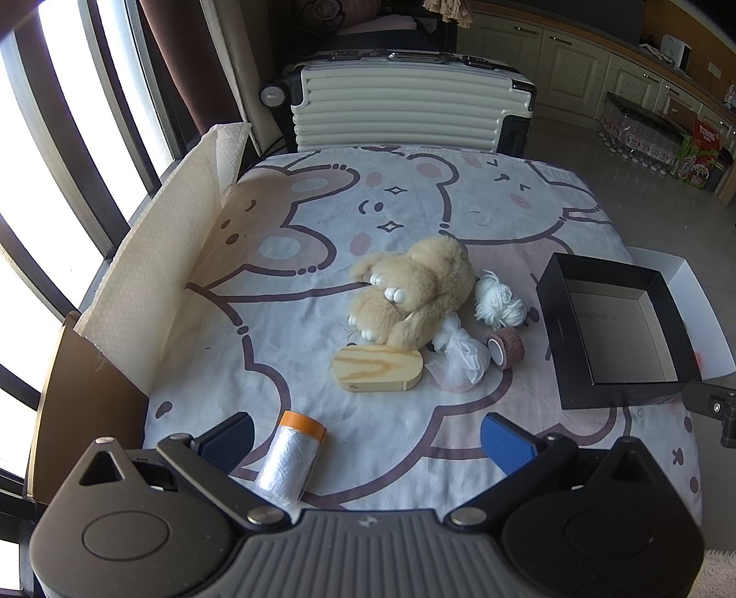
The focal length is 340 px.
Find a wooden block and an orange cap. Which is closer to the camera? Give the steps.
Wooden block: at (361, 368), depth: about 35.0 cm
Orange cap: at (295, 420), depth: about 30.7 cm
Compare the depths: 30.7 < 35.0
Closer: orange cap
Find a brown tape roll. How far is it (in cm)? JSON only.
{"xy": [504, 343], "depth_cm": 33.6}
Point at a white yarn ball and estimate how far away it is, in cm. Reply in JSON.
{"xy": [497, 306], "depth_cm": 36.2}
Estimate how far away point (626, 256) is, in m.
0.47
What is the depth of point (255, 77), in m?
0.48
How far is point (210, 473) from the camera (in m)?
0.07
